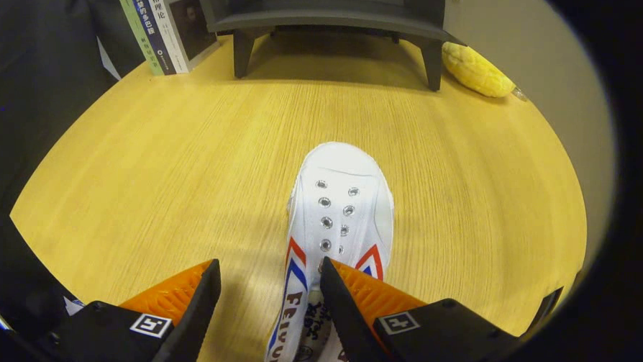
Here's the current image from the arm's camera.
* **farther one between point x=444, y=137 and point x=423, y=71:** point x=423, y=71
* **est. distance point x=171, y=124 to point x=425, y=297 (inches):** 15.4
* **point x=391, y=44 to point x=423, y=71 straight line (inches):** 5.7
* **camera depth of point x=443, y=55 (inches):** 13.8
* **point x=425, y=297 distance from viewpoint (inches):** 6.9
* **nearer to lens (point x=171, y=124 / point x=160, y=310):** point x=160, y=310
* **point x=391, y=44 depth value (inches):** 17.5
